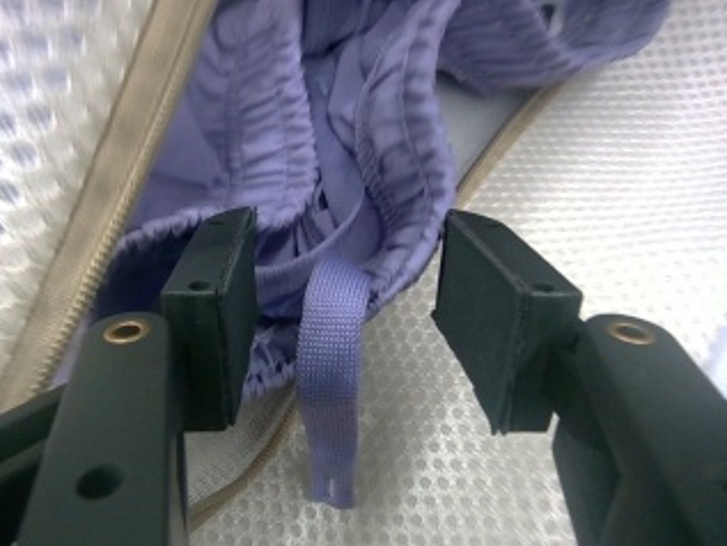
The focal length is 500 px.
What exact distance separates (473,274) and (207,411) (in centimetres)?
4.9

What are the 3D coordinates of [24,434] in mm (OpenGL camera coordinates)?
(-44, -21, -60)

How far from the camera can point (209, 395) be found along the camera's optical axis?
0.248ft

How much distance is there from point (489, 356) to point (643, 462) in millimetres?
30

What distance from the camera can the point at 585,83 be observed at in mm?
193

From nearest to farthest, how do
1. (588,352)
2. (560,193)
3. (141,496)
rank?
1. (141,496)
2. (588,352)
3. (560,193)

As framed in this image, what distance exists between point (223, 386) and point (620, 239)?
0.137m

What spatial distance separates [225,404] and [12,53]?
0.063 meters

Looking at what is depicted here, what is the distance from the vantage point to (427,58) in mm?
115

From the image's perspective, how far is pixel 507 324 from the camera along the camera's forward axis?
0.075 meters

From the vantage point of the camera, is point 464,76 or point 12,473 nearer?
point 12,473

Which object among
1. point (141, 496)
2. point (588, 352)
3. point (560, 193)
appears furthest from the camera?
point (560, 193)

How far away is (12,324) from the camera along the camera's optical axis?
0.080m

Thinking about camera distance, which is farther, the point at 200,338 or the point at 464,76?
the point at 464,76

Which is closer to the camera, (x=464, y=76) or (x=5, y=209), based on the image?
(x=5, y=209)

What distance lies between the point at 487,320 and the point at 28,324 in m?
0.078

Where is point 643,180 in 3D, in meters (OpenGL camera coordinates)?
(0.093, 0.031, -0.175)

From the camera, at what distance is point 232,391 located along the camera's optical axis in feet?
0.253

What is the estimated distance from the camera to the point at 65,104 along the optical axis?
7.6 cm

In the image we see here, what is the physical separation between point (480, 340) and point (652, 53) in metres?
0.170

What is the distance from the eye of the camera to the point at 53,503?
1.69 inches

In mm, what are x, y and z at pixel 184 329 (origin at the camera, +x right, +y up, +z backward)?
(-27, -8, -72)

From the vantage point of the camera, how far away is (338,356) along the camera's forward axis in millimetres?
89
